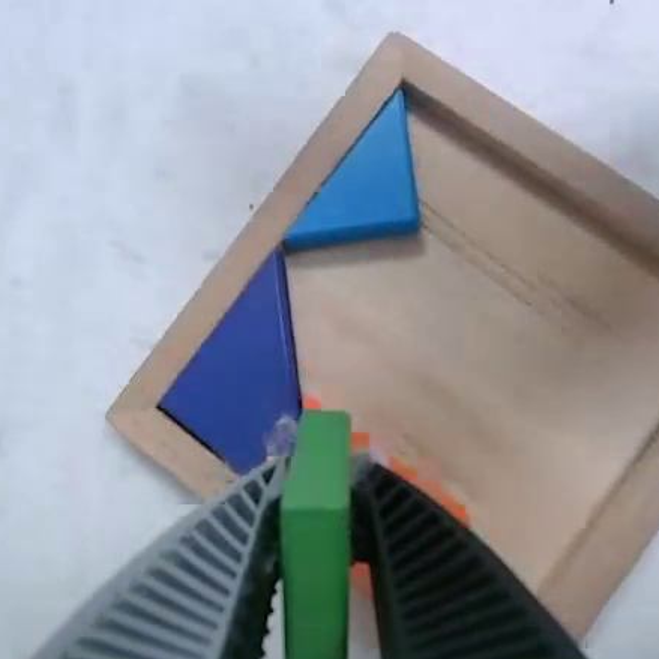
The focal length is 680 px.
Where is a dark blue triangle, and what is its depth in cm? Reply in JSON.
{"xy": [236, 386], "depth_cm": 17.3}
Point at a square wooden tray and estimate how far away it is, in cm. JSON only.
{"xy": [557, 352], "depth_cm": 17.1}
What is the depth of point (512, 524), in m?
0.166
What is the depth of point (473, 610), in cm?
9.0
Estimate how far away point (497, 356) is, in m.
0.173
